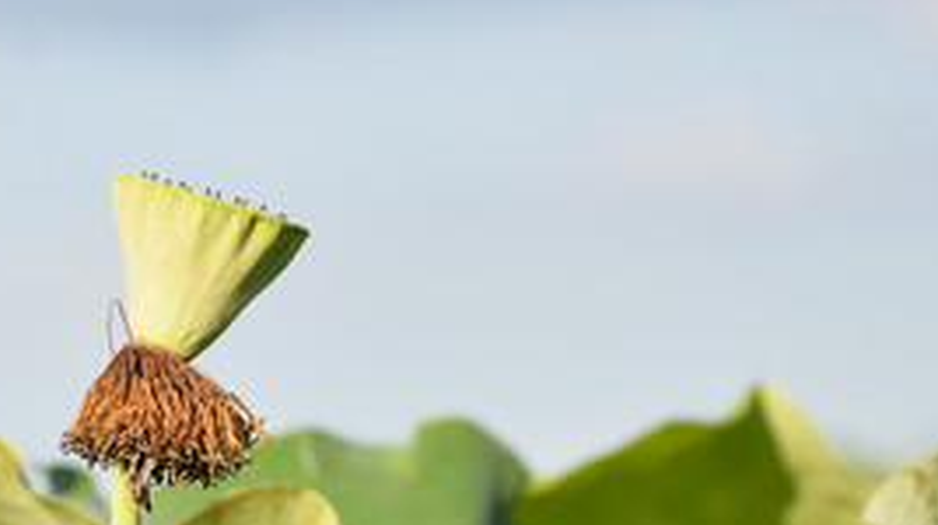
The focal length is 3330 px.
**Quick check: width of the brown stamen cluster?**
Roughly 0.2 ft

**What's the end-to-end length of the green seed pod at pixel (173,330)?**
Roughly 0.4 ft

